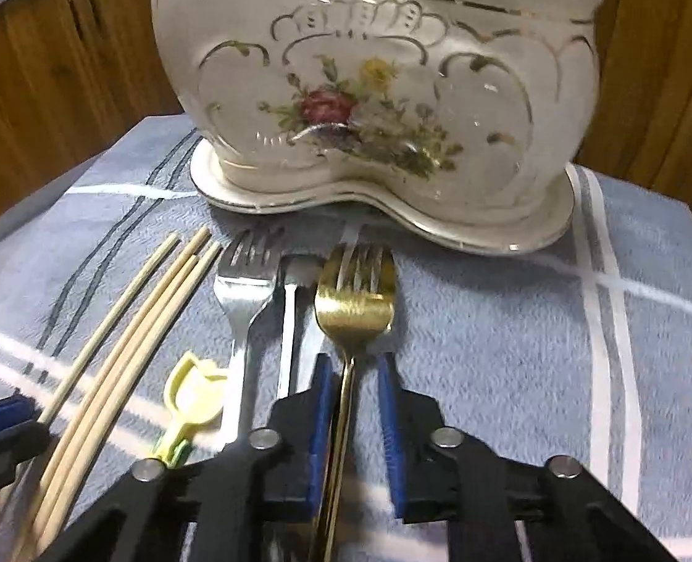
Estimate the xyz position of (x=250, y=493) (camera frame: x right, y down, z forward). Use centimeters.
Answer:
(-1.9, 4.1, 6.4)

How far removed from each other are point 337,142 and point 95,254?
0.141 meters

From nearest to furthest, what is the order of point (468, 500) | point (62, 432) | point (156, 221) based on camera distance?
1. point (468, 500)
2. point (62, 432)
3. point (156, 221)

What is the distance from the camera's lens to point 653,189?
0.242 meters

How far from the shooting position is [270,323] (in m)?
0.143

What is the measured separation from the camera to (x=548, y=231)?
0.136 meters

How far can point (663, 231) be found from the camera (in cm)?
16.2

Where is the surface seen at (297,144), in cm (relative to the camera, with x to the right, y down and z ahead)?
(-1.8, -5.1, 13.5)

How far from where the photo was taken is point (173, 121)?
0.252 metres

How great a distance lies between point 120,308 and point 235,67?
11.5 cm

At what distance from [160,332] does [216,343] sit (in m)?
0.026

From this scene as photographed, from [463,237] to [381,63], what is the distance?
0.068 m

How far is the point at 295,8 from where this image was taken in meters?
0.091

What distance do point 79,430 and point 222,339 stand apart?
7.3cm

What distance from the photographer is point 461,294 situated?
148 millimetres

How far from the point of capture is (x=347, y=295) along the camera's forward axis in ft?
0.426

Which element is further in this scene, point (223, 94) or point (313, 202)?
point (313, 202)

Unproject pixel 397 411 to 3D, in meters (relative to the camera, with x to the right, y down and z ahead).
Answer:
(0.013, 0.034, 0.093)

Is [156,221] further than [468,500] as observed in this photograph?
Yes

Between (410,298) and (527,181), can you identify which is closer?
(527,181)

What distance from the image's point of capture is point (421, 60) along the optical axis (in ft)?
0.301

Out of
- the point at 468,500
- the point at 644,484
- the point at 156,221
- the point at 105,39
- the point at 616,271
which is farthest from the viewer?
the point at 105,39

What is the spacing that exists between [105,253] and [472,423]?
0.188m
